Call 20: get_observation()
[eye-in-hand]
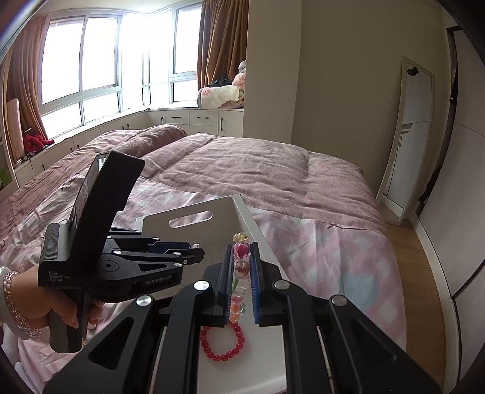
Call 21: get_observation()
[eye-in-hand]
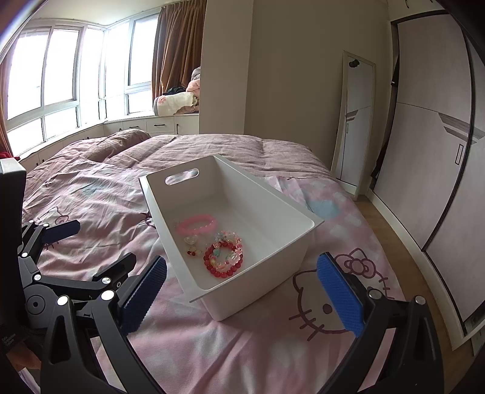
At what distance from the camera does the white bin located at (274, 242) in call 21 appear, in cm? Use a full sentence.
The white bin located at (274, 242) in call 21 has a depth from the camera of 30.9 centimeters.
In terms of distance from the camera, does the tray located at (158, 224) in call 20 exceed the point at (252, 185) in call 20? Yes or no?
No
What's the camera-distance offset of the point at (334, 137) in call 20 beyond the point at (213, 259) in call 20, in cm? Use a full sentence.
The point at (334, 137) in call 20 is more remote from the camera than the point at (213, 259) in call 20 by 90.0 centimeters.
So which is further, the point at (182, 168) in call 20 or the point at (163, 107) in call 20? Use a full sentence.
Ranking the point at (182, 168) in call 20 and the point at (163, 107) in call 20 by depth, the farther comes out as the point at (163, 107) in call 20.
